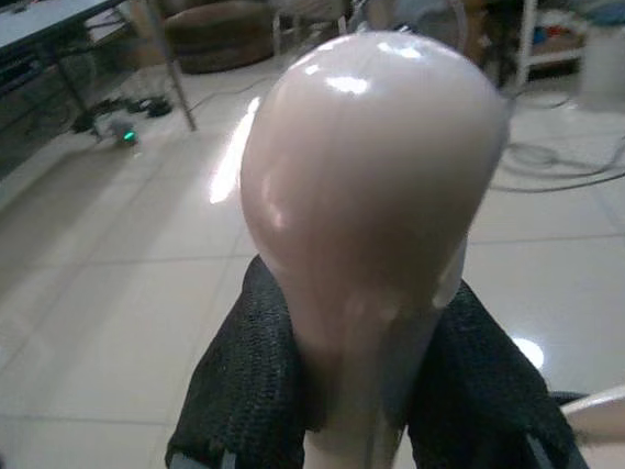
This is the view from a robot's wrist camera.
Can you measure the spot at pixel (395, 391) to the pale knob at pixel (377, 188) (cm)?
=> About 3.0 centimetres.
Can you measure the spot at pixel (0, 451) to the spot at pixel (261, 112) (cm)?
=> About 113.2 centimetres.
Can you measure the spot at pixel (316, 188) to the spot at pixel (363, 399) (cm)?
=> About 3.2 centimetres.
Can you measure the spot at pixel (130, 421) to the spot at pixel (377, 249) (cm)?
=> About 98.4 centimetres.
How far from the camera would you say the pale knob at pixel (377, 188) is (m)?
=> About 0.059 metres.
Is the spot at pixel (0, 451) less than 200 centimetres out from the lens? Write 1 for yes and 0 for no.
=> 1
